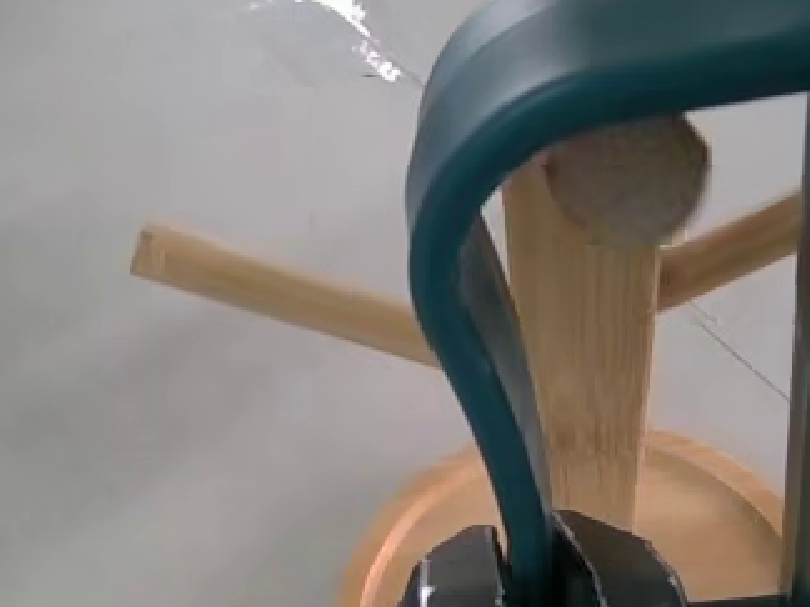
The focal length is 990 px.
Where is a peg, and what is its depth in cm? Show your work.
Pixel: (626, 178)
Edge pixels: (556, 201), (707, 170)
Size in the image = √((707 - 556)² + (201 - 170)²) = 154 px
Real size ≈ 1.3 cm
Depth = focal length × real size / size in the image = 990 × 1.3 / 154 = 8.4 cm
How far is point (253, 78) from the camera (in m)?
0.416
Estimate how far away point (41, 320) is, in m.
0.337
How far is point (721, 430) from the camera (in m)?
0.276
